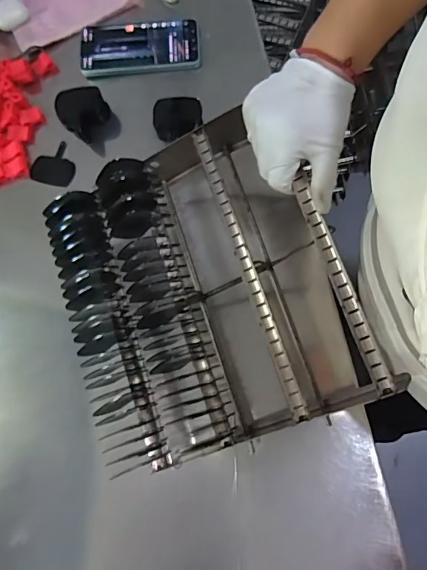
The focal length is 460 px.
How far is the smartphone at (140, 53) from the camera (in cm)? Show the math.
Edges: (80, 54), (199, 41)
Physical size across the view ≈ 16.4 cm
Size in pixels = √((199 − 80)² + (54 − 41)²) = 120 px
Distance = focal length × physical size ÷ size in pixels = 460 × 16.4 ÷ 120 = 62.9 cm
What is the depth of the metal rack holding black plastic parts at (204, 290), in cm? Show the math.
Edges: (169, 144), (266, 436)
Physical size across the view ≈ 30.2 cm
Size in pixels = √((266 − 169)² + (436 − 144)²) = 308 px
Distance = focal length × physical size ÷ size in pixels = 460 × 30.2 ÷ 308 = 45.1 cm
